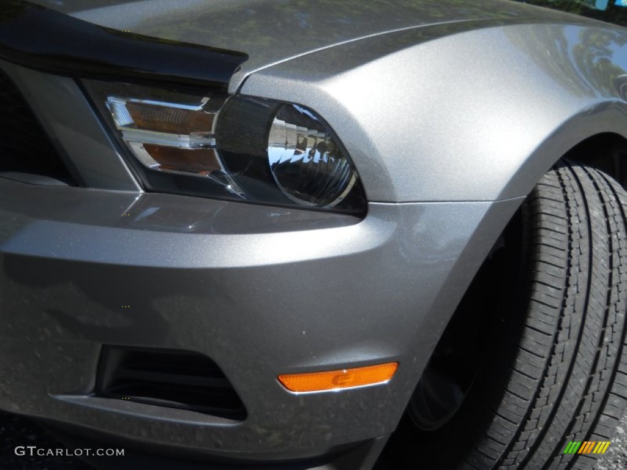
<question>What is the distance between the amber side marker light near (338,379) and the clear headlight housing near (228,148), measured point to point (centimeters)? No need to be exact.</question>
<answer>36 cm</answer>
